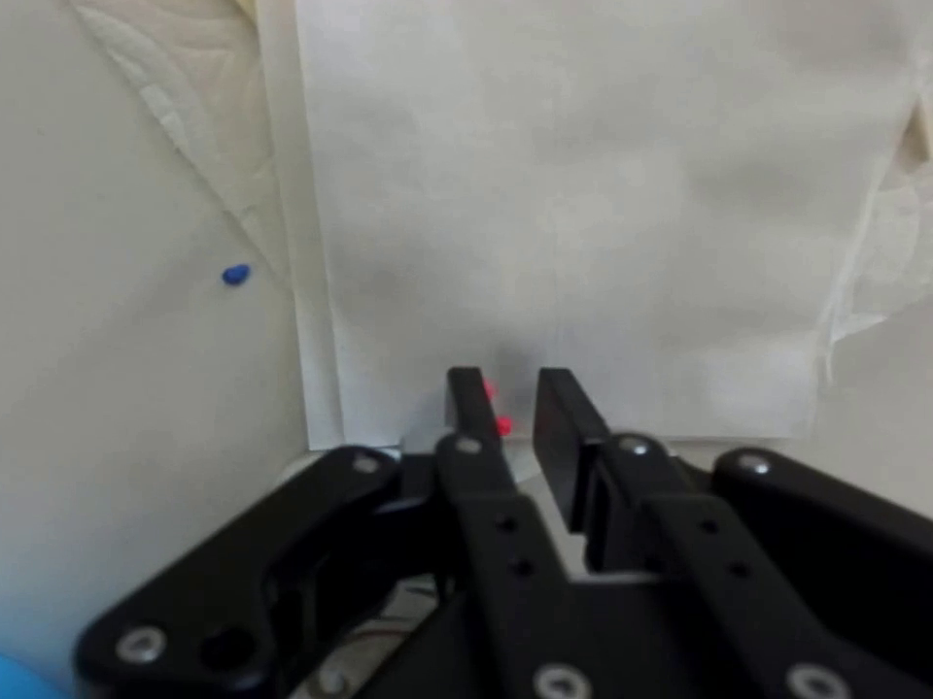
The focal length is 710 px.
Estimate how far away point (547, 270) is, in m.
0.17
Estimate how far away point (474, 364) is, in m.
0.19
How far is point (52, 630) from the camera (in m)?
0.24
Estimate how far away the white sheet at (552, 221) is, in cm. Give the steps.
True span: about 12.6 cm
Endpoints: (321, 221), (858, 221)
Apparent span = 858 - 321 = 537 px
Distance = focal length * true span / apparent span = 710 * 12.6 / 537 = 16.7 cm
